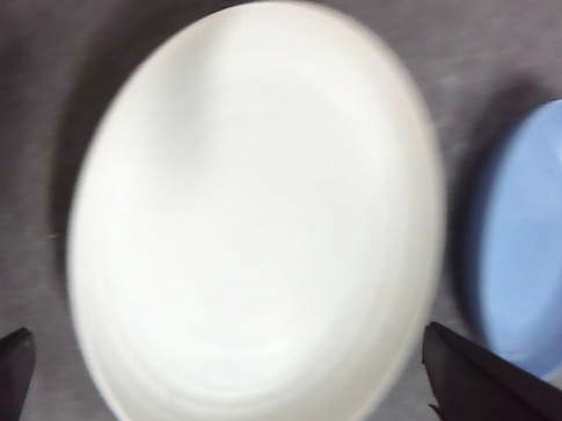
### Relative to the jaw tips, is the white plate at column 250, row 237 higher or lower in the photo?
In the photo, the white plate at column 250, row 237 appears higher than the jaw tips.

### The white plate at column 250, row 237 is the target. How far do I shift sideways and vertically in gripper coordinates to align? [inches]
It's 0.3 in right and 1.0 in down in the gripper's frame.

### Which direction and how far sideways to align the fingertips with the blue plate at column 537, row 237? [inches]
Around 8.6 in right.

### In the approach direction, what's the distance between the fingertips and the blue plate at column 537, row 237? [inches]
Looks like 9.7 in.

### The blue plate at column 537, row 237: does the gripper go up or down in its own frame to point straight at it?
In the gripper's own frame, the vertical direction toward the blue plate at column 537, row 237 is down.

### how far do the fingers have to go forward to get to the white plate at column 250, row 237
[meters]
0.120 m.

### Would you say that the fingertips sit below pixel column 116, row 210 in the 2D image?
Yes.

